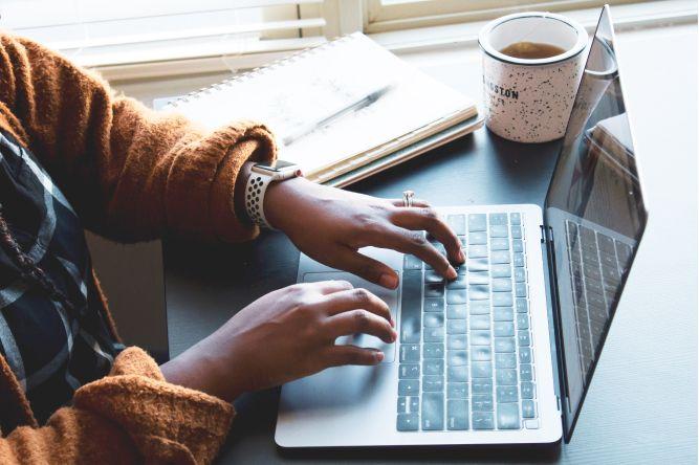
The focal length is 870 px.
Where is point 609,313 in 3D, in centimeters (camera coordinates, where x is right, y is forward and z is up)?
(17, 58, -5)

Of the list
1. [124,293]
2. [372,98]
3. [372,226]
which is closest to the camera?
[372,226]

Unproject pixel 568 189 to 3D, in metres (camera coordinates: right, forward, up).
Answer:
(0.20, 0.78, 0.04)

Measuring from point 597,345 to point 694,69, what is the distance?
0.59 m

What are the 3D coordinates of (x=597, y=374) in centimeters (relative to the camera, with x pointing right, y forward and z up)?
(21, 73, -12)

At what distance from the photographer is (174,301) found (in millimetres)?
829

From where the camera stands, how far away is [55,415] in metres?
0.67

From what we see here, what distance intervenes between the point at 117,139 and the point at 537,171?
44cm

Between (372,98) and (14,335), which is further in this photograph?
(372,98)

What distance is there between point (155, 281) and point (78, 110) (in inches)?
20.0

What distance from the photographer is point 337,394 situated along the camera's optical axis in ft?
2.33

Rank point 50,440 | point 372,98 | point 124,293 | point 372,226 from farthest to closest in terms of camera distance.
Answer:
point 124,293
point 372,98
point 372,226
point 50,440

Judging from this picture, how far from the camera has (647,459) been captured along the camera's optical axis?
2.15 ft

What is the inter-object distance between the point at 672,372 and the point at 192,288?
440mm

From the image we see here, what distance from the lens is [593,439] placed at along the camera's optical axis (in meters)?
0.67

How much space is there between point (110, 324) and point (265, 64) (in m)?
0.48

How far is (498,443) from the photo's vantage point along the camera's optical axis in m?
0.65

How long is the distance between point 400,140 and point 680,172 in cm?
30

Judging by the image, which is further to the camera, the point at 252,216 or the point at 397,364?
the point at 252,216

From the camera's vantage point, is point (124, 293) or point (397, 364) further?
point (124, 293)

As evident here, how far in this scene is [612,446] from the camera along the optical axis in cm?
66

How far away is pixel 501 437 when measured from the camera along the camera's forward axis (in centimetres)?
66

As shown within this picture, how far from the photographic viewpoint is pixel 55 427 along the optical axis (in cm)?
67
